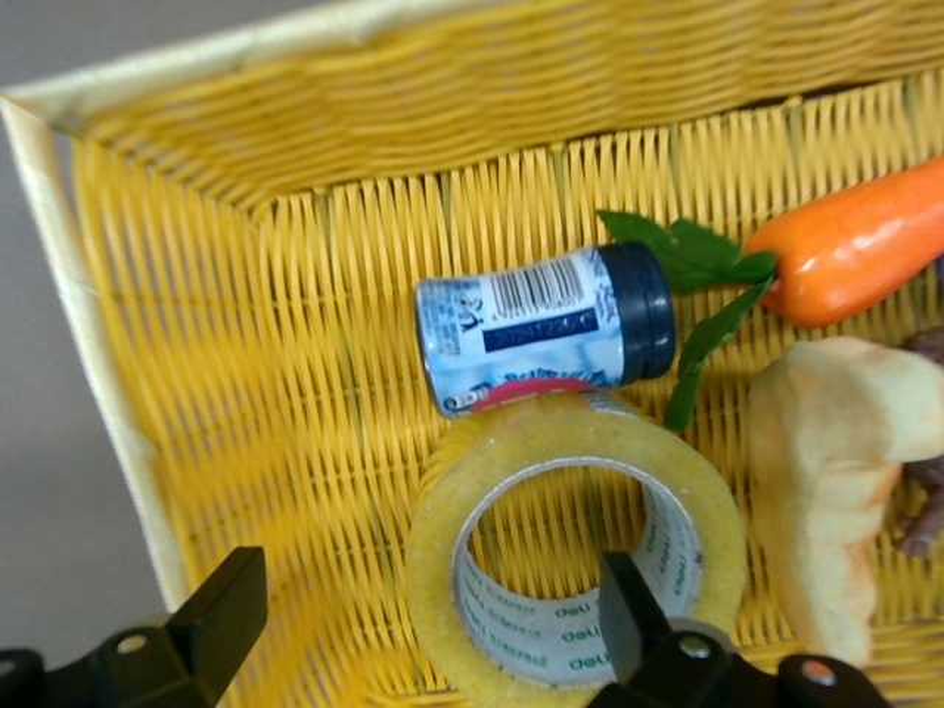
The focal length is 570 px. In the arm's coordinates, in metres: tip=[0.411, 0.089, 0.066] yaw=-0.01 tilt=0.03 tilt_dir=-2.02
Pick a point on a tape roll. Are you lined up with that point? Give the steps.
Tape roll: pixel (509, 648)
Going straight down, the gripper lands at: (441, 538)
Error right in the image ≈ 0.022 m
Error up in the image ≈ -0.048 m
Image right, in the arm's axes = (cos(yaw), sin(yaw)) = (cos(-0.01), sin(-0.01)) = (1.000, -0.010)
Image up, in the arm's axes = (-sin(yaw), cos(yaw)) = (0.010, 1.000)
Move = error right × image right + error up × image up = 0.022 × (1.000, -0.010) + (-0.048) × (0.010, 1.000) = (0.022, -0.048) m
New position = tip + move = (0.411, 0.089) + (0.022, -0.048) = (0.433, 0.041) m
Length of the move = √(0.022² + (-0.048)²) = 0.053 m
Lined up (within 0.02 m)? 0.053 ≥ 0.02, so no
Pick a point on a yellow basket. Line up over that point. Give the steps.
Yellow basket: pixel (276, 173)
Going straight down, the gripper lands at: (441, 538)
Error right in the image ≈ -0.055 m
Error up in the image ≈ 0.117 m
Image right, in the arm's axes = (cos(yaw), sin(yaw)) = (cos(-0.01), sin(-0.01)) = (1.000, -0.010)
Image up, in the arm's axes = (-sin(yaw), cos(yaw)) = (0.010, 1.000)
Move = error right × image right + error up × image up = -0.055 × (1.000, -0.010) + 0.117 × (0.010, 1.000) = (-0.054, 0.118) m
New position = tip + move = (0.411, 0.089) + (-0.054, 0.118) = (0.357, 0.207) m
Length of the move = √((-0.054)² + 0.118²) = 0.130 m
Already lined up (within 0.02 m)? 0.130 ≥ 0.02, so no
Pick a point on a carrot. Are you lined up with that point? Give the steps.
Carrot: pixel (853, 244)
Going straight down, the gripper lands at: (441, 538)
Error right in the image ≈ 0.134 m
Error up in the image ≈ 0.090 m
Image right, in the arm's axes = (cos(yaw), sin(yaw)) = (cos(-0.01), sin(-0.01)) = (1.000, -0.010)
Image up, in the arm's axes = (-sin(yaw), cos(yaw)) = (0.010, 1.000)
Move = error right × image right + error up × image up = 0.134 × (1.000, -0.010) + 0.090 × (0.010, 1.000) = (0.135, 0.089) m
New position = tip + move = (0.411, 0.089) + (0.135, 0.089) = (0.546, 0.178) m
Length of the move = √(0.135² + 0.089²) = 0.162 m
Lined up (within 0.02 m)? 0.162 ≥ 0.02, so no
